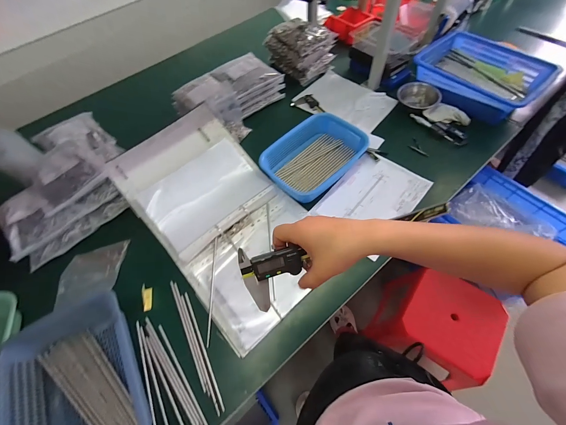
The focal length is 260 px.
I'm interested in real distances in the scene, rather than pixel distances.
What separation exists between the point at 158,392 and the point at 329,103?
907 mm

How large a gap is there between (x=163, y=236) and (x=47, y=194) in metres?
0.29

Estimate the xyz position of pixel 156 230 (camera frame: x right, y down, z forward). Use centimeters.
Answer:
(-33.2, 4.6, 68.8)

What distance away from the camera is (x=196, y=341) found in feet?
1.84

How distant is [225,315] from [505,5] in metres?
1.69

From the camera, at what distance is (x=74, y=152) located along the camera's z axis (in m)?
0.67

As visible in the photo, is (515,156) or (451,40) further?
(515,156)

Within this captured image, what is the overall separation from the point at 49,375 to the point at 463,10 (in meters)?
1.47

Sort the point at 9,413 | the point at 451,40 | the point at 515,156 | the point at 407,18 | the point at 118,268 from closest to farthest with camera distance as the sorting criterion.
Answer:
the point at 9,413
the point at 118,268
the point at 451,40
the point at 407,18
the point at 515,156

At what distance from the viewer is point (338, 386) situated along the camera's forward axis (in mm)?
451

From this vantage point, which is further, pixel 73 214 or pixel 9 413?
pixel 73 214

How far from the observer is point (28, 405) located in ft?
1.56

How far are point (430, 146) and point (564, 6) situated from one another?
59.21 inches

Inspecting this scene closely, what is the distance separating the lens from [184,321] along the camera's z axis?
1.921ft

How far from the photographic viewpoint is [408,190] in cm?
70.3

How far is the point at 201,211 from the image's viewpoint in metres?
0.70

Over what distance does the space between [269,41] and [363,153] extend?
1.822 feet

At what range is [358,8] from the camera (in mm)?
1030

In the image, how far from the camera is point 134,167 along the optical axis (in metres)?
0.71

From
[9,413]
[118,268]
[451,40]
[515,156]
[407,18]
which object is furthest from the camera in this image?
[515,156]

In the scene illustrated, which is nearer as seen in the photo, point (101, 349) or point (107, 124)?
point (101, 349)

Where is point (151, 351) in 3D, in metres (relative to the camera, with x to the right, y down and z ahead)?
(-0.279, 0.295, 0.556)

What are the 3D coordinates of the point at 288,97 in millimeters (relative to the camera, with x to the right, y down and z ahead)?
(18, -406, 923)
